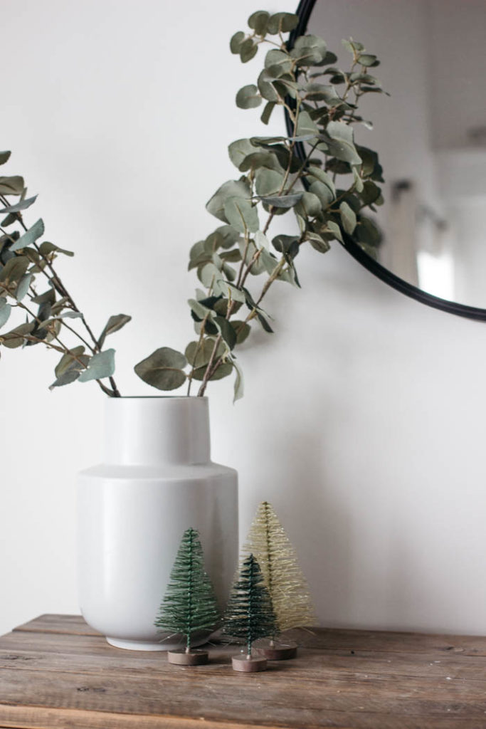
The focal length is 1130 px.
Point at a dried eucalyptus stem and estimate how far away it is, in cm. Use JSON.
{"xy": [277, 194], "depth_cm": 115.0}
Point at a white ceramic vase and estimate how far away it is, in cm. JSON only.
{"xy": [150, 515], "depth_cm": 109.8}
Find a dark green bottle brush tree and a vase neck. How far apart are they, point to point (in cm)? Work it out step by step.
Dark green bottle brush tree: pixel (188, 601), depth ≈ 107.0 cm
Vase neck: pixel (156, 431), depth ≈ 112.3 cm
Difference in the image plane ≈ 16.1 cm
Depth difference = 112.3 − 107.0 = 5.3 cm
Total distance = √(difference in the image plane² + depth difference²) = √(16.1² + 5.3²) = 16.9 cm
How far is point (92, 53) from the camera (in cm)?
133.8
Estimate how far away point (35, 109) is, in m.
1.352
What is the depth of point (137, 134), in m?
1.319
